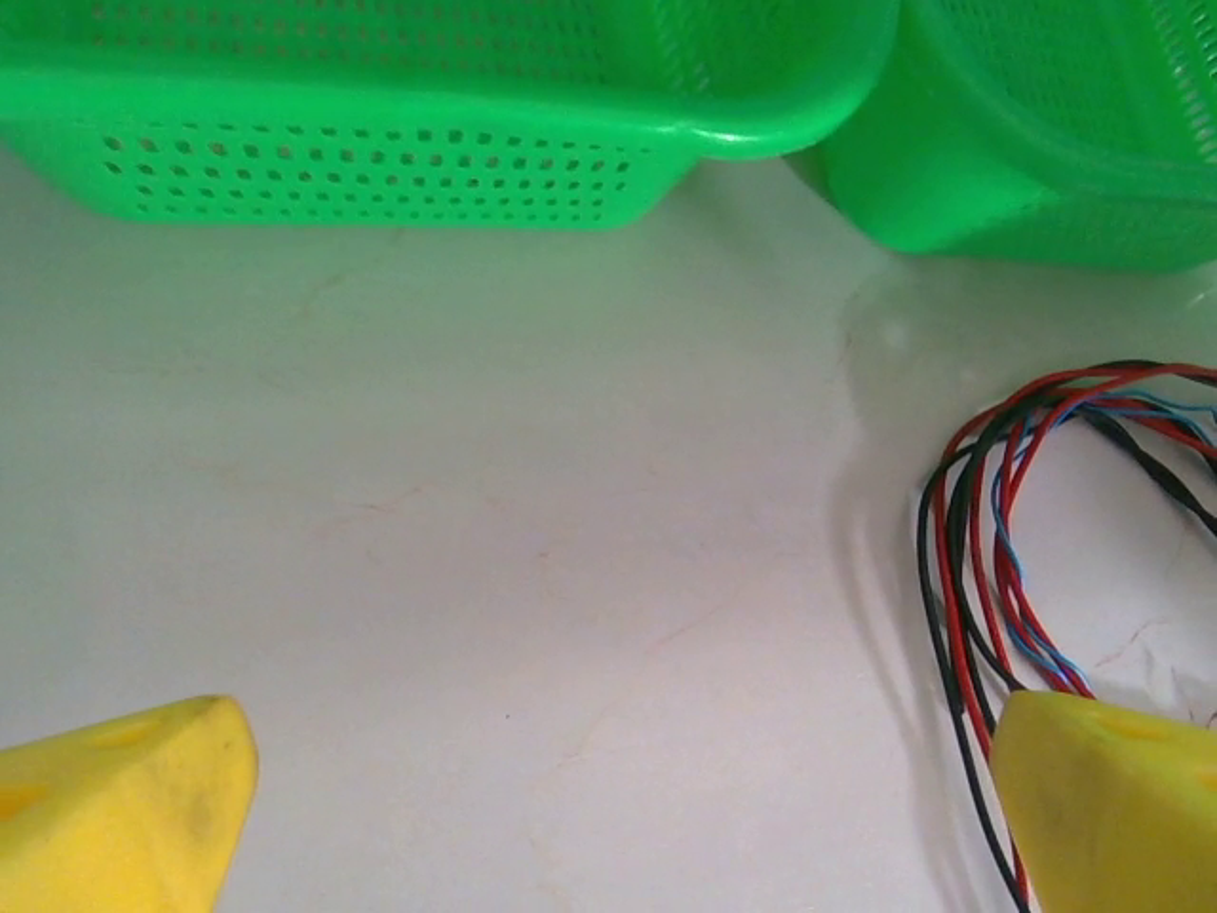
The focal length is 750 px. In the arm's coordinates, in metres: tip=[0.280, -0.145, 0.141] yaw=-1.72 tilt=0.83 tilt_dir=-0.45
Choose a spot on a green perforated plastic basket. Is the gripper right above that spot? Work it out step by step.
Green perforated plastic basket: at (504, 113)
Going straight down, the gripper lands at: (484, 725)
Offset right in the image ~ -0.014 m, ignoring height (the point only appears right of the landing spot because of the viewpoint)
Offset up in the image ~ 0.120 m
Image right, in the arm's axes = (cos(yaw), sin(yaw)) = (cos(-1.72), sin(-1.72)) = (-0.149, -0.989)
Image up, in the arm's axes = (-sin(yaw), cos(yaw)) = (0.989, -0.149)
Move = offset right * image right + offset up * image up = -0.014 * (-0.149, -0.989) + 0.120 * (0.989, -0.149) = (0.121, -0.004) m
Target = tip + move = (0.280, -0.145) + (0.121, -0.004) = (0.401, -0.149) m
Length of the move = sqrt(0.121**2 + (-0.004)**2) = 0.121 m
Lined up (within 0.02 m)? 0.121 >= 0.02, so no
